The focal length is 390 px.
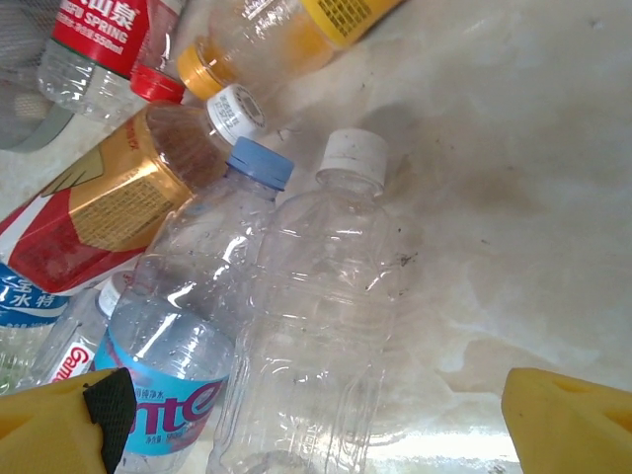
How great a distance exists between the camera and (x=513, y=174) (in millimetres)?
168

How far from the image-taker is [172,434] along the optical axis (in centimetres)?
19.2

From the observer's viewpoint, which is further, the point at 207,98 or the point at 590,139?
the point at 207,98

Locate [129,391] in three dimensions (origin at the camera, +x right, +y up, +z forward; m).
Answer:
(-0.045, -0.036, 0.093)

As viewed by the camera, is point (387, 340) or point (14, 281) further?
point (14, 281)

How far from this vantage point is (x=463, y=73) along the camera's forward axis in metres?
0.180

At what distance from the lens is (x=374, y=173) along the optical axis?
17.5 centimetres

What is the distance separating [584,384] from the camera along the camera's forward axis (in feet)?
0.263

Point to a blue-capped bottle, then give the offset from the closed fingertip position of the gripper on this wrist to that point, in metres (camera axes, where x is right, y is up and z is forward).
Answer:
[168,375], offset (-0.070, -0.028, 0.088)

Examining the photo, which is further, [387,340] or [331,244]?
[387,340]

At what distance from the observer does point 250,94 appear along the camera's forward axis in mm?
212

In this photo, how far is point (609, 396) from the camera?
0.243ft

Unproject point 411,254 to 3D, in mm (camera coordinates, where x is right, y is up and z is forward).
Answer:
(46, -6, 188)

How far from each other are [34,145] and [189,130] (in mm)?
241

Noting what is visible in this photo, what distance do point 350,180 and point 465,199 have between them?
0.054 meters

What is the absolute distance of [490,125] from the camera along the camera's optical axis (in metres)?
0.174

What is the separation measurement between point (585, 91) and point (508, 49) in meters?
0.037

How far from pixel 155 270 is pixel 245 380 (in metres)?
0.071
